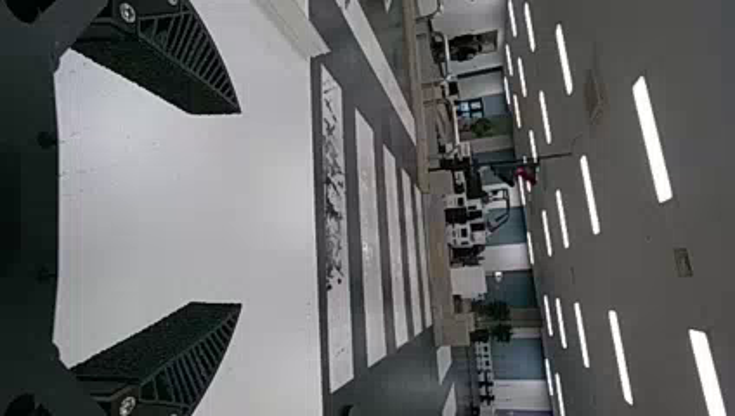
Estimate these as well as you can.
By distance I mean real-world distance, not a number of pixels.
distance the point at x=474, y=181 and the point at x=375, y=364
743.8 centimeters
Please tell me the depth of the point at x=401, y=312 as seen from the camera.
418.0 centimeters
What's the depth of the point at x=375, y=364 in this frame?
313.6 centimeters
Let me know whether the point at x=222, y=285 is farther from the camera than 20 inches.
No
